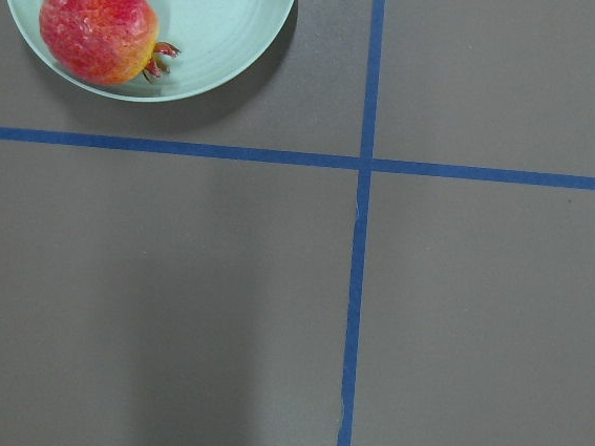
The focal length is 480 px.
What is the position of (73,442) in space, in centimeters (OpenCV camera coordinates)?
(-17.3, 17.0, 37.4)

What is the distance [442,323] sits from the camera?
0.382 m

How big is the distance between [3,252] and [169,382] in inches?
6.59

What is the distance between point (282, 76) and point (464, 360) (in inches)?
10.61

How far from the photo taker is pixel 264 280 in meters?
0.383

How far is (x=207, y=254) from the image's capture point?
0.384 m

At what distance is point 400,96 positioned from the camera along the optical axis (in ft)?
1.294

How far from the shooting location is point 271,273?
0.384 metres

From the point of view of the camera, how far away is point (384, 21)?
398mm

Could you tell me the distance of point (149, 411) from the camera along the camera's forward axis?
1.233 feet

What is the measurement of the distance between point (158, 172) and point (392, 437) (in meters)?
0.278

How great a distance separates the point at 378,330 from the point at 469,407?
93 millimetres

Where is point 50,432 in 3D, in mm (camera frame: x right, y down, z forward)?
(-192, 163, 374)

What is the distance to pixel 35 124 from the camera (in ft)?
1.280

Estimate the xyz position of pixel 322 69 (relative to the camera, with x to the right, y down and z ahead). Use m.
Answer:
(0.021, -0.125, 0.395)

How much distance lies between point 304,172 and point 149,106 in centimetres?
13.7

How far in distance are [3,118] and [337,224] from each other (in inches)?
11.13

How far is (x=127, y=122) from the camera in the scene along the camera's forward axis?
39.1cm
